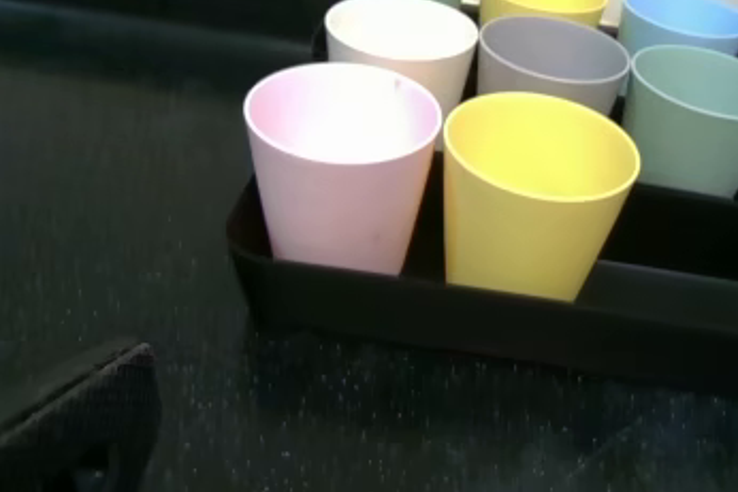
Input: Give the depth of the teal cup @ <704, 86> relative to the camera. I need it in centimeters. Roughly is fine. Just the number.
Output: 36
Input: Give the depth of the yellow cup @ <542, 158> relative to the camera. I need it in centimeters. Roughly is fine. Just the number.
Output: 30
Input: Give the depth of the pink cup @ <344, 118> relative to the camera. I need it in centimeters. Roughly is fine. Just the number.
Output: 30
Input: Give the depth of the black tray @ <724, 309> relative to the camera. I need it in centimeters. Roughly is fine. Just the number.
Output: 33
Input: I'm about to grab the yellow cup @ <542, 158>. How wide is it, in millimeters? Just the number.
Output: 66
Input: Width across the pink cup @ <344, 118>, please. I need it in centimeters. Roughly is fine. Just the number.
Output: 6
